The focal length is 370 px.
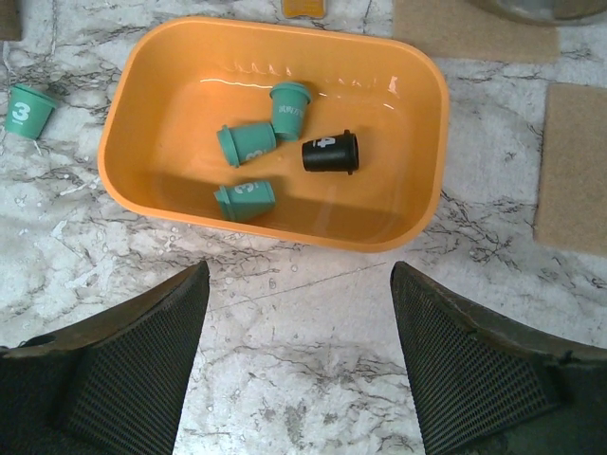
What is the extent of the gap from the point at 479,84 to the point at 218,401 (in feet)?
1.159

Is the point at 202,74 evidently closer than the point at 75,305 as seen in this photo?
No

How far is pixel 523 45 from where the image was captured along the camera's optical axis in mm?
334

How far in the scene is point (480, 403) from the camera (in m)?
0.074

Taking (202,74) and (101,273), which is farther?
(202,74)

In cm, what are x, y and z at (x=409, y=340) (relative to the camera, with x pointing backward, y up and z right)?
(-12.3, -3.7, 3.4)

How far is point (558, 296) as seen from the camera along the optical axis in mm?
294

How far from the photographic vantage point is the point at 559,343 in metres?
0.073

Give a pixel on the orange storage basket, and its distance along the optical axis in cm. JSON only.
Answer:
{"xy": [428, 85], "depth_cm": 27.9}

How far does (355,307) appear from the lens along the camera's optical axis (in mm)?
299

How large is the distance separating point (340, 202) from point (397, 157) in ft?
0.208

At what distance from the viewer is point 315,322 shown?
0.298 metres

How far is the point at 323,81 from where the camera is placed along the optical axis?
32.7cm

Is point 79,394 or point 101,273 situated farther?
point 101,273

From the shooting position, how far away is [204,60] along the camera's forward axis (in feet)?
1.067

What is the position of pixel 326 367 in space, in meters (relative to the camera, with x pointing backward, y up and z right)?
(-0.290, -0.108, 0.017)

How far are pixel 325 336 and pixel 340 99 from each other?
20.6 cm

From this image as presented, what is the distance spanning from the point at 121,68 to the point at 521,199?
0.388m
